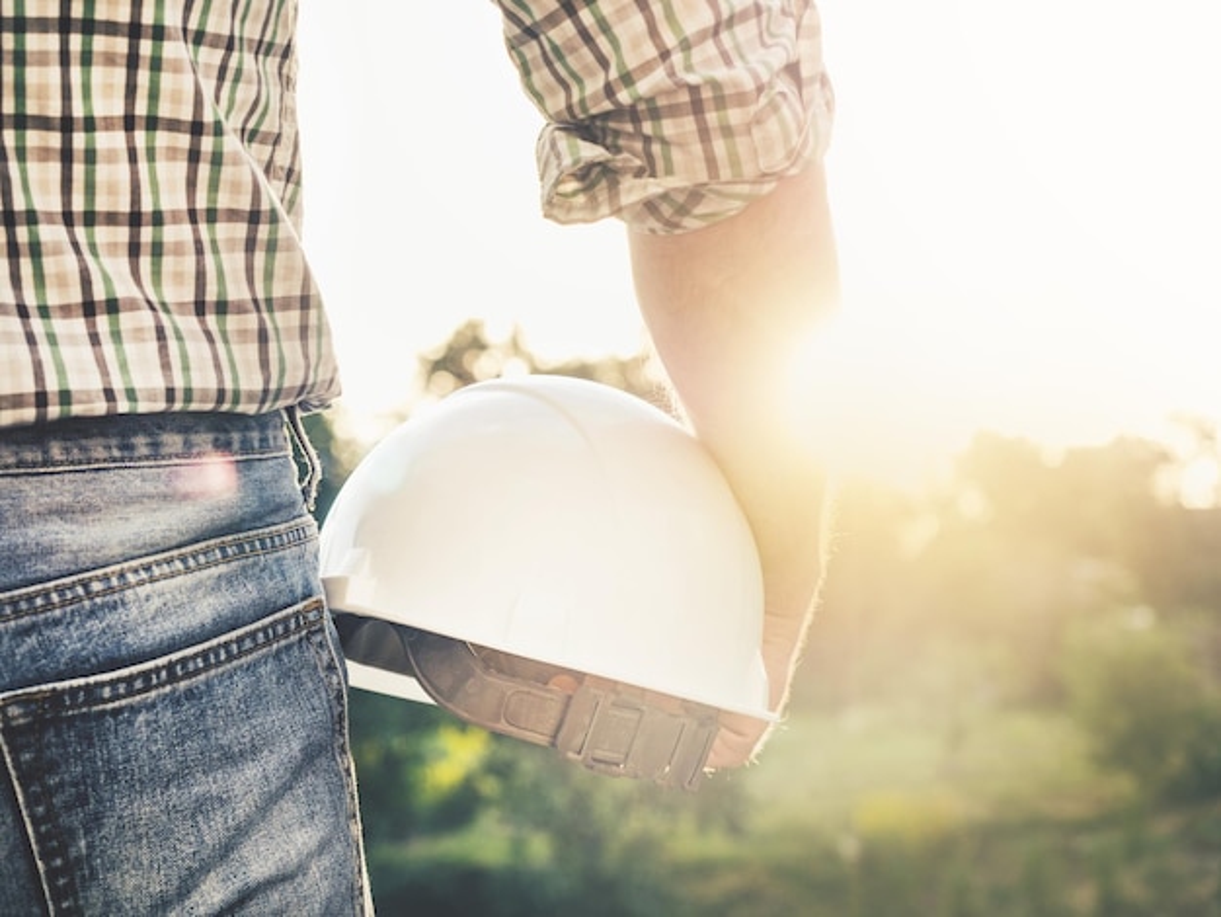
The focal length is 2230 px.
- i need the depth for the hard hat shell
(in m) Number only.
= 1.29
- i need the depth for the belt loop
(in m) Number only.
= 1.12
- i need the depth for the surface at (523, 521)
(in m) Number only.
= 1.29
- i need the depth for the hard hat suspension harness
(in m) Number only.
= 1.25
